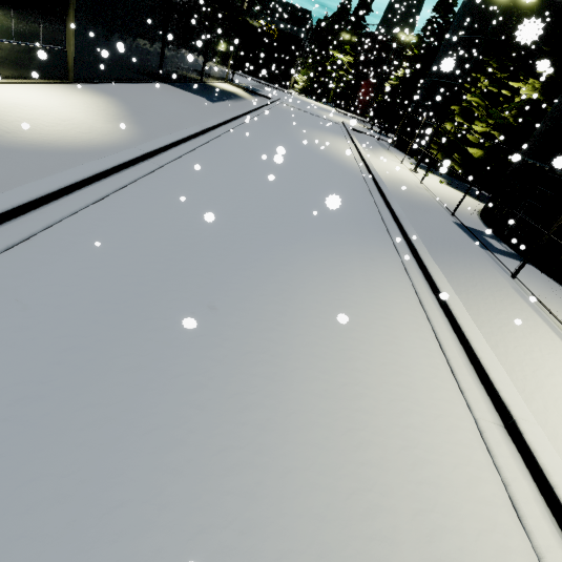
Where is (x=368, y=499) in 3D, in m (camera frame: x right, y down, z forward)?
(0.80, 2.02, 3.27)

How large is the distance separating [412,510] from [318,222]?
6671 mm

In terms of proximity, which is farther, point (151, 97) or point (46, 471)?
point (151, 97)

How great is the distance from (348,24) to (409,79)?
23345mm

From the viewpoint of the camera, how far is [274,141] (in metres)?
16.1

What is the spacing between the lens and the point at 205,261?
5570mm

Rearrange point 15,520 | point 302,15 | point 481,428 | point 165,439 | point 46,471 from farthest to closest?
point 302,15 > point 481,428 > point 165,439 > point 46,471 > point 15,520

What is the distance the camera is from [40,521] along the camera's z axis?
2325 mm

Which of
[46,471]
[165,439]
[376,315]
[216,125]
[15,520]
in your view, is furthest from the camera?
[216,125]

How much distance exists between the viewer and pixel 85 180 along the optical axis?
6035 millimetres

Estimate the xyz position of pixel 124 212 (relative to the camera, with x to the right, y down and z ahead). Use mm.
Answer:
(-2859, -1255, 5971)

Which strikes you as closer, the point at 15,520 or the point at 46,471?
the point at 15,520

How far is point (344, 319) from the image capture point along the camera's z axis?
538 cm

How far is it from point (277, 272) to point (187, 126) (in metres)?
10.7

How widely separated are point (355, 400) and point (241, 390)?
56.9 inches

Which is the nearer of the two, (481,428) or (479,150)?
(481,428)

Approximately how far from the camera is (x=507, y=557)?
330 cm

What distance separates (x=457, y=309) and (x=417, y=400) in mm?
2753

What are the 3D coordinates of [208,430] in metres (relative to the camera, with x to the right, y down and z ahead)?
(-0.70, 1.41, 3.26)

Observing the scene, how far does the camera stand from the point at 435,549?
3122mm

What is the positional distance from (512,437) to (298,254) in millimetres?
4353

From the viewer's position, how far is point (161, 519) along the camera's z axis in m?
2.58

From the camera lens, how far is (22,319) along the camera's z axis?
3.50 m
